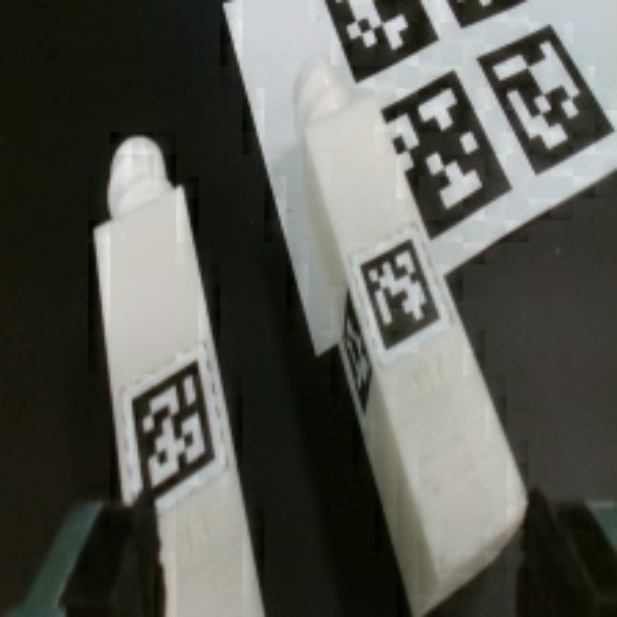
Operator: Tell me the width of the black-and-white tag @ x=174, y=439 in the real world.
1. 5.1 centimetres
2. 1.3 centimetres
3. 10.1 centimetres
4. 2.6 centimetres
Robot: 4.
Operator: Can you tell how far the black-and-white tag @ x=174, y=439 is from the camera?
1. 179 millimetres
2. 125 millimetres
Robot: 2.
